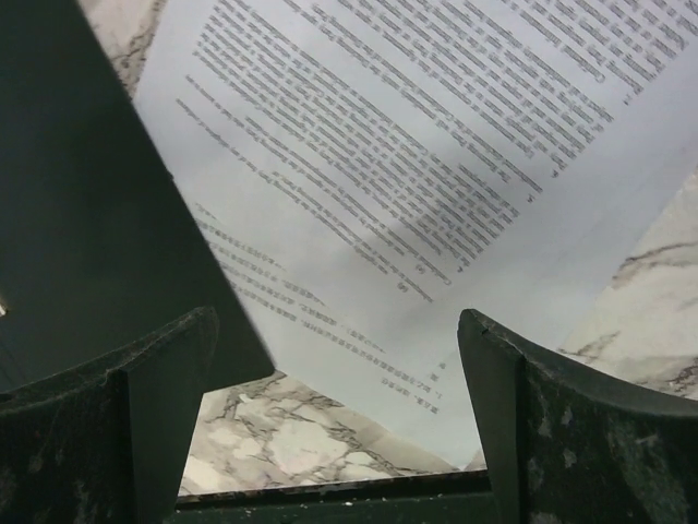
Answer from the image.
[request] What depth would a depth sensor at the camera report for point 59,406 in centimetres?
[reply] about 7.2 centimetres
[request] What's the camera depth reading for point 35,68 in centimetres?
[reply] about 23.0 centimetres
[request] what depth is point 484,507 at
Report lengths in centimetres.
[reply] about 24.0 centimetres
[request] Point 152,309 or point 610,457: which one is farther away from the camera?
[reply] point 152,309
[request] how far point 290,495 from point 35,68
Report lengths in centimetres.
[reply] about 30.2 centimetres
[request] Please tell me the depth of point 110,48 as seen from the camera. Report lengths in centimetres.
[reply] about 21.4 centimetres
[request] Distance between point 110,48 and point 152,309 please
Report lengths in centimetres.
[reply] about 14.7 centimetres
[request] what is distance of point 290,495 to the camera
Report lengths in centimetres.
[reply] about 29.1 centimetres
